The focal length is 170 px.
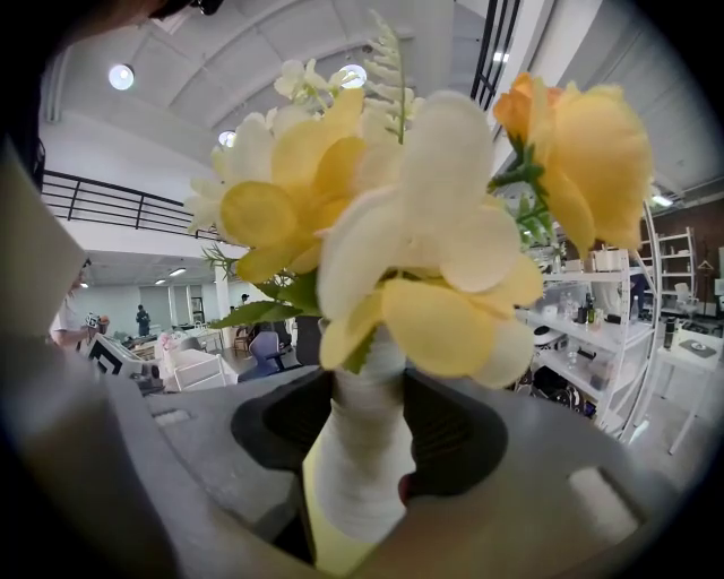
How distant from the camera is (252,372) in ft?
5.272

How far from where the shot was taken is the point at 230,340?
11.472 feet

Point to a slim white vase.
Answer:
[353,471]

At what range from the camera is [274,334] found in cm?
180.8

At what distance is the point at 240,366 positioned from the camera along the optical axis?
277.8 cm

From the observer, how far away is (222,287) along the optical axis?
3.700 metres

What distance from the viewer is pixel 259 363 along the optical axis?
68.80 inches

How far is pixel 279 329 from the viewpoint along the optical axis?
3.604m
